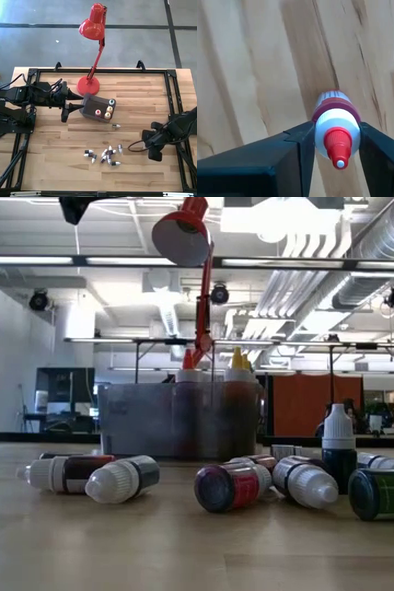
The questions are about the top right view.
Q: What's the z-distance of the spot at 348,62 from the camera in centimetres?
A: 18.7 cm
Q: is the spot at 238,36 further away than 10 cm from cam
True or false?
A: true
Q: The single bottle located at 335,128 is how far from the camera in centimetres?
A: 9.3 cm
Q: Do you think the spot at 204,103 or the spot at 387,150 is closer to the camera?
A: the spot at 387,150
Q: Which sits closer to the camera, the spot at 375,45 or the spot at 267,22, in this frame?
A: the spot at 375,45
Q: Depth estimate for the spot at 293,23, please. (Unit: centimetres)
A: 19.6 cm
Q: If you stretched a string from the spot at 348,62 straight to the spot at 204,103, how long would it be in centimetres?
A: 18.4 cm
